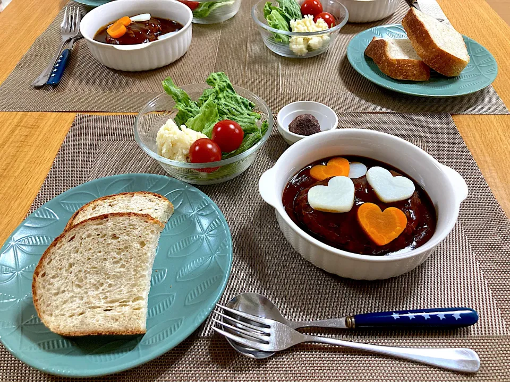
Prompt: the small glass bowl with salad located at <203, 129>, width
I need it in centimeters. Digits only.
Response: 13.8

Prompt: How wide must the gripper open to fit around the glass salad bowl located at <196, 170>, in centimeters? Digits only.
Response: 12.5

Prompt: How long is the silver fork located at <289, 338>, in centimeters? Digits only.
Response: 19.7

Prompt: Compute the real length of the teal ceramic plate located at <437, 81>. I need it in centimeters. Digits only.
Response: 18.8

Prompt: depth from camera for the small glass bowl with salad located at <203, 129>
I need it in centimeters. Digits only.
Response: 46.7

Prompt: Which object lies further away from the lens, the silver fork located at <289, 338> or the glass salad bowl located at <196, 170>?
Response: glass salad bowl

